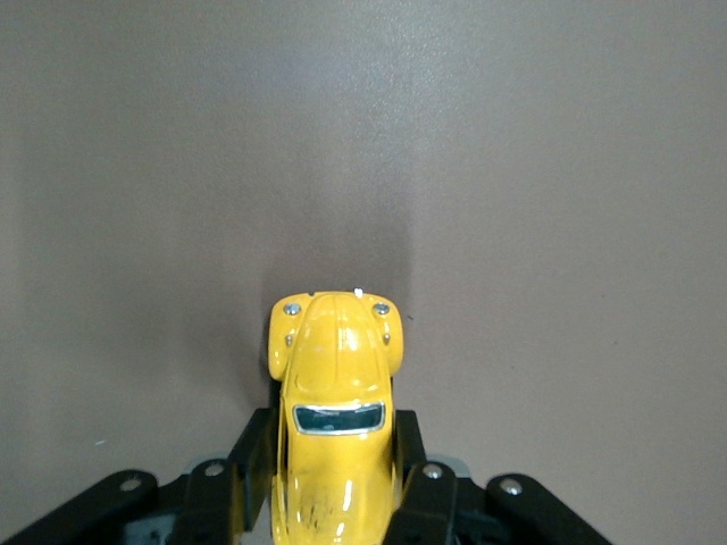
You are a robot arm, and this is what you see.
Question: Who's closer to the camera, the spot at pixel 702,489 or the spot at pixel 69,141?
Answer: The spot at pixel 69,141

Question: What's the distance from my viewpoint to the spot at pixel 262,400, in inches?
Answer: 7 in

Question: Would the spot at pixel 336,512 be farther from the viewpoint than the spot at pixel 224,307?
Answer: No

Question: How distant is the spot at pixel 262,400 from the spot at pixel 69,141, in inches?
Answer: 4 in

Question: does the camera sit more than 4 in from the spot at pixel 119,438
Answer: Yes

